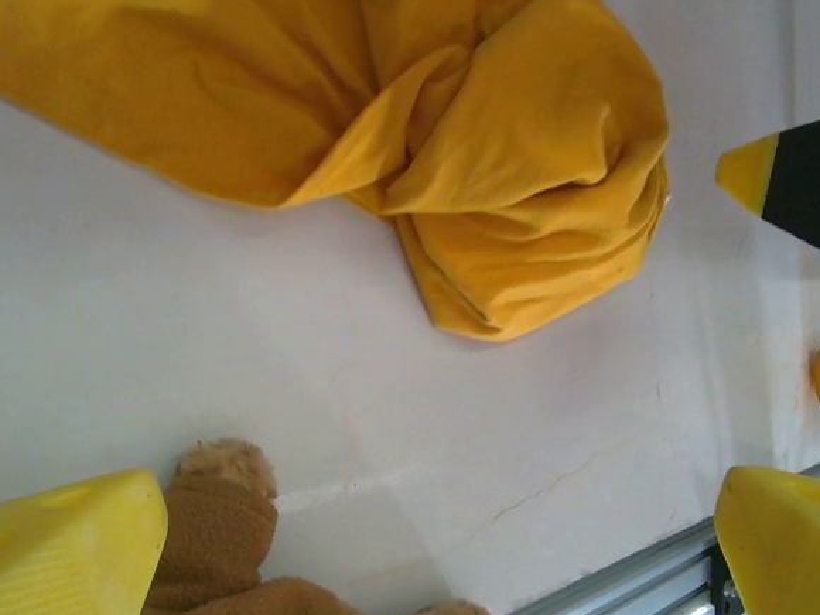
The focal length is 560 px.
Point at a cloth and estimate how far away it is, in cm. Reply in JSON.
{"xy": [478, 103], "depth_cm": 22.8}
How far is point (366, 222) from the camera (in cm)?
27.6
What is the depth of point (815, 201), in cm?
21.7
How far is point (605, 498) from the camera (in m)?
0.391
